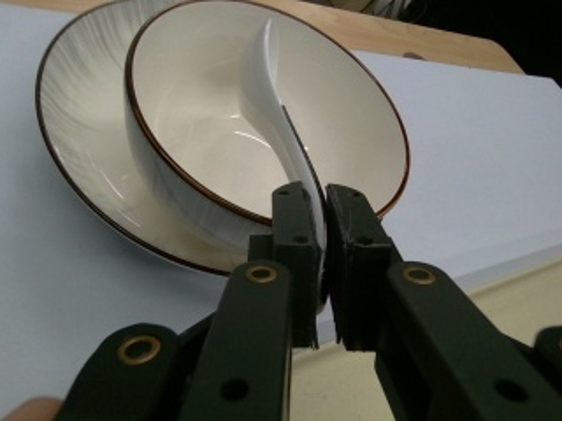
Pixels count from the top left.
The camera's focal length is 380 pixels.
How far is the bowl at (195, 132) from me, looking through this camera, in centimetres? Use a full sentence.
The bowl at (195, 132) lies at roughly 19.4 centimetres from the camera.
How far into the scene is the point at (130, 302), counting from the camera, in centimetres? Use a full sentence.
The range from the camera to the point at (130, 302) is 15.6 centimetres.
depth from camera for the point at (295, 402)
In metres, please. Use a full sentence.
In this image, the depth of the point at (295, 402) is roughly 0.158 metres.
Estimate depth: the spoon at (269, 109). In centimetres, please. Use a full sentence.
The z-distance from the camera to the spoon at (269, 109) is 13.8 centimetres.
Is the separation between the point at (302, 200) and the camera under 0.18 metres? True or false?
true
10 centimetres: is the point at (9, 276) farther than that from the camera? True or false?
true
